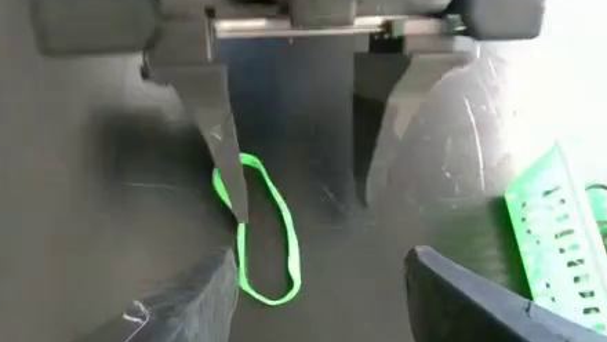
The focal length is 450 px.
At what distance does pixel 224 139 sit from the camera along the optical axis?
0.174m

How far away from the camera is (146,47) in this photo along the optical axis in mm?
145

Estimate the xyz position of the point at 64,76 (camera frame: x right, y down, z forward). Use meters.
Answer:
(-0.112, -0.044, 0.206)

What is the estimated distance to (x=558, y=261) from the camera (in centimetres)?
20.6

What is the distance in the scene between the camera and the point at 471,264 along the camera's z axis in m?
0.229

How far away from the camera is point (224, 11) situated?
0.524 ft

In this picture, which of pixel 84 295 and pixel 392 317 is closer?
pixel 84 295

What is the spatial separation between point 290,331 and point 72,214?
105 millimetres

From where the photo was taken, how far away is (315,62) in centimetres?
25.0

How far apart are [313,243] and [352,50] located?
4.62 inches

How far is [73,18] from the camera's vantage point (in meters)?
0.134

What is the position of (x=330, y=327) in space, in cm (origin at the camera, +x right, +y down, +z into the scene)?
(1.2, 7.0, 19.6)

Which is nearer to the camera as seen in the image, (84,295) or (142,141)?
(84,295)

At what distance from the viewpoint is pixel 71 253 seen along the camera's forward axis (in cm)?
17.8

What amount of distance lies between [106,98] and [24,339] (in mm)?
110

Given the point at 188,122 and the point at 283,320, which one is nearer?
the point at 283,320

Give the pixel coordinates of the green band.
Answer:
(291, 254)

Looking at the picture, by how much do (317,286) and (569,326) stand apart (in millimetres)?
142
